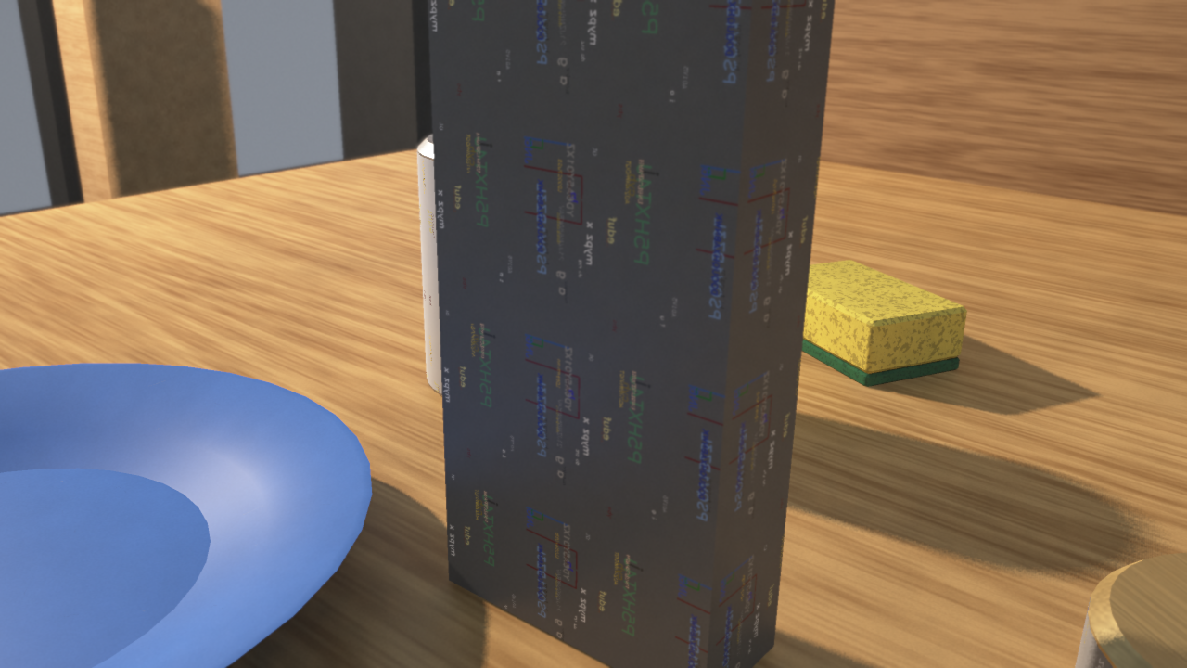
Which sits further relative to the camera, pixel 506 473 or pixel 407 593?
pixel 407 593

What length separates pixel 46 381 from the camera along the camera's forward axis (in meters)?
0.403

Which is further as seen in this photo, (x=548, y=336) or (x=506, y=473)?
(x=506, y=473)

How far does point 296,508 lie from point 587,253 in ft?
0.477

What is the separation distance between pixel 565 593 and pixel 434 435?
0.144 meters

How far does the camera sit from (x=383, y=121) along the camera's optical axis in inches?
126.47

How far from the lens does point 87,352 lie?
0.490 metres

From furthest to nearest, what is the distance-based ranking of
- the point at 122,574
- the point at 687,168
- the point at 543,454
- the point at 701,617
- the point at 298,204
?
the point at 298,204
the point at 122,574
the point at 543,454
the point at 701,617
the point at 687,168

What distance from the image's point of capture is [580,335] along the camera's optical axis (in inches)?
10.01

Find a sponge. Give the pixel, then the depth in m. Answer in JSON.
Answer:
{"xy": [879, 325], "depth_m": 0.457}

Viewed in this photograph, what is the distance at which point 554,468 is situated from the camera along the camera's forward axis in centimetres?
27.3

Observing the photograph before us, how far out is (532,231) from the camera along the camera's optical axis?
255mm

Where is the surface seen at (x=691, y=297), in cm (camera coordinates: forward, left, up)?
(23.0, -2.2, 0.8)

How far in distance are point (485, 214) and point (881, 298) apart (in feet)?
0.909

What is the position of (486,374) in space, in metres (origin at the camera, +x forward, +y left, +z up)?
(0.280, 0.029, -0.011)

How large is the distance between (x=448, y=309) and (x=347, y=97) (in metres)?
3.199

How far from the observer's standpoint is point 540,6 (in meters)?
0.235

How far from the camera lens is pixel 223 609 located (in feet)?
0.932
